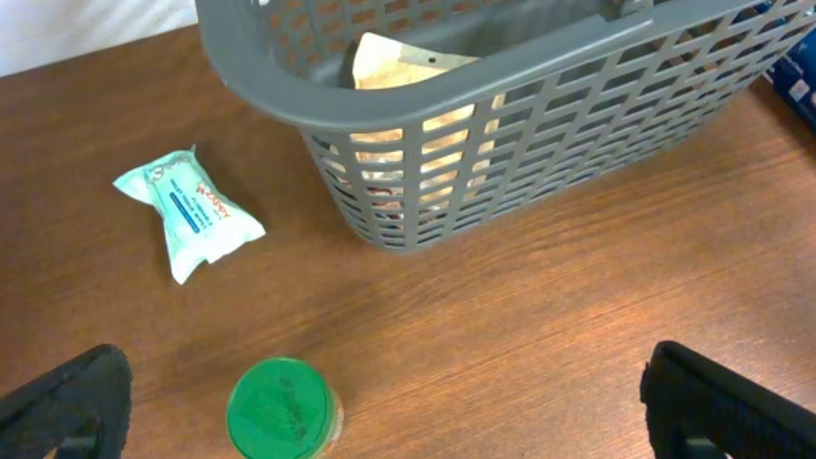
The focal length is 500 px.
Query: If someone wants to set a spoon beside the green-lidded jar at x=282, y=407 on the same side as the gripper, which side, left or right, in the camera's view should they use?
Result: right
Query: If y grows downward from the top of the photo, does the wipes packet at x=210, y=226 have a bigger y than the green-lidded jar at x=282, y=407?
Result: no
